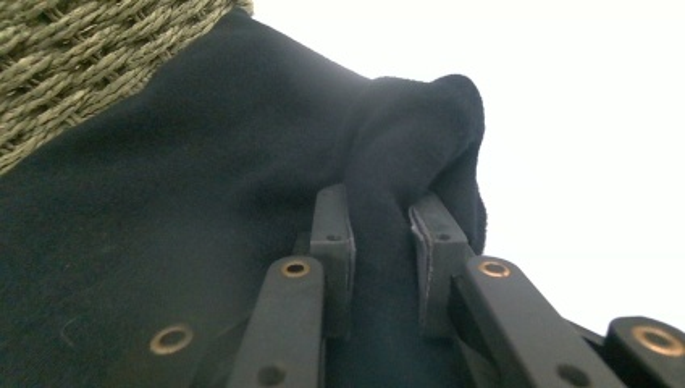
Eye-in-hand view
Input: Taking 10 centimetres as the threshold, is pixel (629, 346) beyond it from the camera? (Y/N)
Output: N
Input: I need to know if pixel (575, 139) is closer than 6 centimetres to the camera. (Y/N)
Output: N
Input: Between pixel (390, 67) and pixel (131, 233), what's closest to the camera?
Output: pixel (131, 233)
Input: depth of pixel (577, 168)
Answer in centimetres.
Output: 11.9 centimetres
